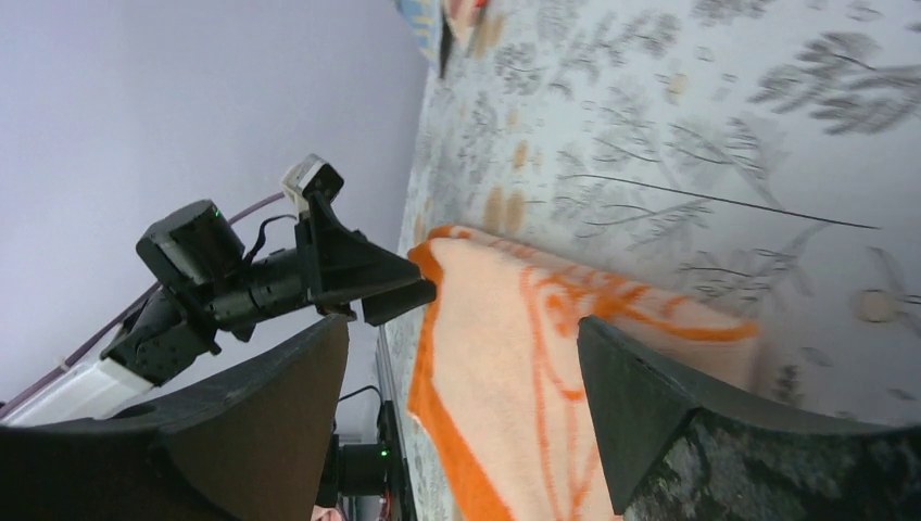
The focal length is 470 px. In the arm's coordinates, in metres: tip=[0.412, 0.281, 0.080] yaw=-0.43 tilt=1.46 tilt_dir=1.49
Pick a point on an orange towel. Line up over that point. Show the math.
Orange towel: pixel (496, 393)
Where the gripper would land: (667, 335)
Offset right in the image ≈ -0.116 m
Offset up in the image ≈ -0.015 m
Image right, in the arm's axes = (cos(yaw), sin(yaw)) = (cos(-0.43), sin(-0.43)) = (0.909, -0.417)
Image up, in the arm's axes = (-sin(yaw), cos(yaw)) = (0.417, 0.909)
Move = offset right × image right + offset up × image up = -0.116 × (0.909, -0.417) + (-0.015) × (0.417, 0.909) = (-0.112, 0.035) m
Goal = tip + move = (0.412, 0.281) + (-0.112, 0.035) = (0.300, 0.316) m
Length of the move = √((-0.112)² + 0.035²) = 0.117 m
Lined up before moving (within 0.02 m)? 0.117 ≥ 0.02, so no
